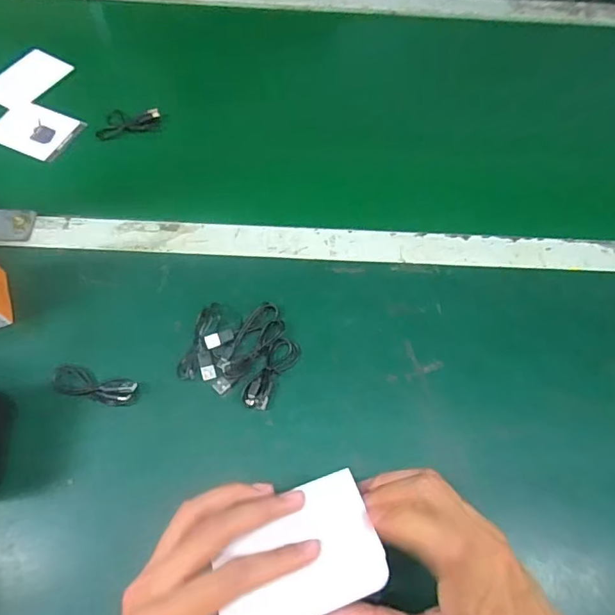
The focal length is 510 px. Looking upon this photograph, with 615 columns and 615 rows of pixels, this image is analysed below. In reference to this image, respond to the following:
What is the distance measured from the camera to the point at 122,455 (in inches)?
18.23

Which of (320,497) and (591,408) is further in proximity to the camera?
(591,408)

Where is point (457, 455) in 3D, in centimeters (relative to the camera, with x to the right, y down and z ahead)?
(13.4, 13.2, 45.6)

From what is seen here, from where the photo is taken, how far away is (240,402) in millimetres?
476

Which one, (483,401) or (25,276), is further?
(25,276)

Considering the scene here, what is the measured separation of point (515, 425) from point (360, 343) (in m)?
0.162

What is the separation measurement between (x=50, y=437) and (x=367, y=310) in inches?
12.17

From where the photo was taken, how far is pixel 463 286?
52.8 cm

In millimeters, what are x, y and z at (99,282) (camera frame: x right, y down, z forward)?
(-215, -27, 538)

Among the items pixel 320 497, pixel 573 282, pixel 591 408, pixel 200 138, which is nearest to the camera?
pixel 320 497

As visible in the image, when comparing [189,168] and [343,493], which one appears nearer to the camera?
[343,493]

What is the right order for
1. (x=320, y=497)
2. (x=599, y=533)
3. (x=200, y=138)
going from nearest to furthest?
1. (x=320, y=497)
2. (x=599, y=533)
3. (x=200, y=138)

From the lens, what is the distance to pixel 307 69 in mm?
820

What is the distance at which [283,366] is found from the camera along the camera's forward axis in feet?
1.603

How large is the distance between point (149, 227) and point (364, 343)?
0.878 feet

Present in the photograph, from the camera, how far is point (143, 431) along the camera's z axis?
470 millimetres

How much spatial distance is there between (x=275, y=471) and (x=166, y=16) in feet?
2.282

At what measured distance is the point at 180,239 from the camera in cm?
55.6

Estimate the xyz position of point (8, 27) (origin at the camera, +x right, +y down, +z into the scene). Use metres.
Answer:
(-0.445, -0.418, 0.758)

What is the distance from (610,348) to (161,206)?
0.732 metres

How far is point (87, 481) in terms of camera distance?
45.4 cm

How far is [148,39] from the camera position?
2.586 ft

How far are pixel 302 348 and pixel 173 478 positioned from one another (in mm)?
161
